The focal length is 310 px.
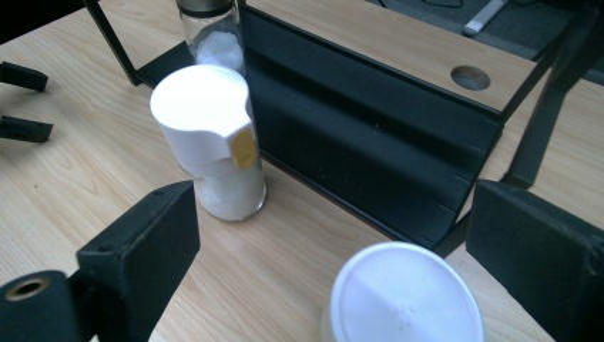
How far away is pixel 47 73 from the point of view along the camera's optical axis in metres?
0.397

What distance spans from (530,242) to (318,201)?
22.9 centimetres

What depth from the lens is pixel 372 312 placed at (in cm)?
12.1

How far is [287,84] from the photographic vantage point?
14.47 inches

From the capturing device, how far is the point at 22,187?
30.1cm

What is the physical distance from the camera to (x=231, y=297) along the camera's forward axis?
247mm

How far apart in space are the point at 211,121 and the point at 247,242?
0.435 ft

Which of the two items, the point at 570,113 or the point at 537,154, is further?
the point at 570,113

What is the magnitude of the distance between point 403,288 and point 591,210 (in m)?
0.285

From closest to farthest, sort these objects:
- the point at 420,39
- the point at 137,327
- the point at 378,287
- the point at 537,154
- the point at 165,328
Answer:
the point at 137,327 → the point at 378,287 → the point at 537,154 → the point at 165,328 → the point at 420,39

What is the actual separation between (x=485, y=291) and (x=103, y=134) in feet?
1.325

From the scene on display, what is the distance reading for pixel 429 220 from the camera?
270mm

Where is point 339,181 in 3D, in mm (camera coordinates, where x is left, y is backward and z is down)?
(-37, -291, 9)

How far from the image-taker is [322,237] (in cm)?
27.5

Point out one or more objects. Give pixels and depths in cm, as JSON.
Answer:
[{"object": "flat white lid", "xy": [402, 295], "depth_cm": 12.5}, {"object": "pour spout", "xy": [244, 150], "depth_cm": 18.7}]

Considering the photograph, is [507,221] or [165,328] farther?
[165,328]

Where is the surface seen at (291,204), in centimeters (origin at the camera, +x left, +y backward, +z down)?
(0.9, -29.3, 3.1)

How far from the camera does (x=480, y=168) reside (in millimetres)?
302
